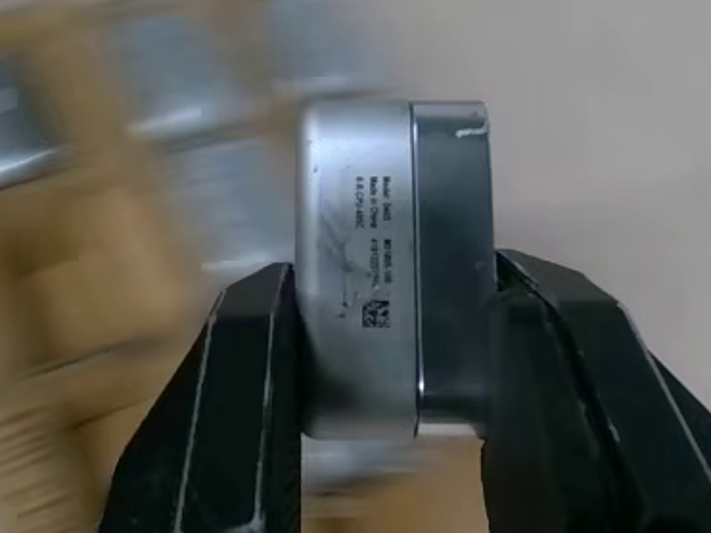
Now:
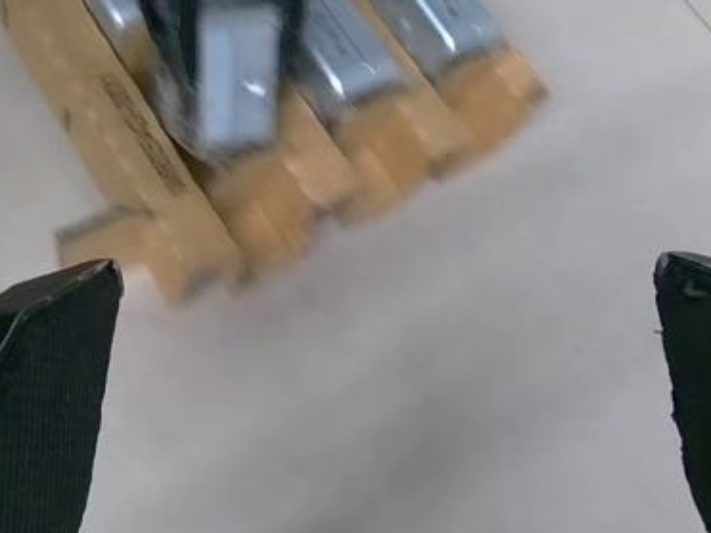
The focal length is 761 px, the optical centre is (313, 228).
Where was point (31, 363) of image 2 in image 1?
on the gripper
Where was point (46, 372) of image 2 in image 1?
on the gripper
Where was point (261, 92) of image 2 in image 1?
hidden
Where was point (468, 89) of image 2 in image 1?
hidden
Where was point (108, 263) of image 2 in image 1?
on the gripper
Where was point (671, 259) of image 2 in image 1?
on the gripper
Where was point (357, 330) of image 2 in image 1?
out of view
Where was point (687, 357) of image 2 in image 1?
on the gripper
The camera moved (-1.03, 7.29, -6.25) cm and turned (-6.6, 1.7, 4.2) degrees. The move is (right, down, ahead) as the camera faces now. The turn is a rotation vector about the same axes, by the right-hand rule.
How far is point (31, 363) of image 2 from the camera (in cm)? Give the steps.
Same point in image 1: it moves with the camera, so can't triangulate
Depth by eye ≈ 7.2 cm
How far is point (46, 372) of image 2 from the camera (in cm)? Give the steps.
Same point in image 1: it moves with the camera, so can't triangulate
Depth by eye ≈ 7.6 cm
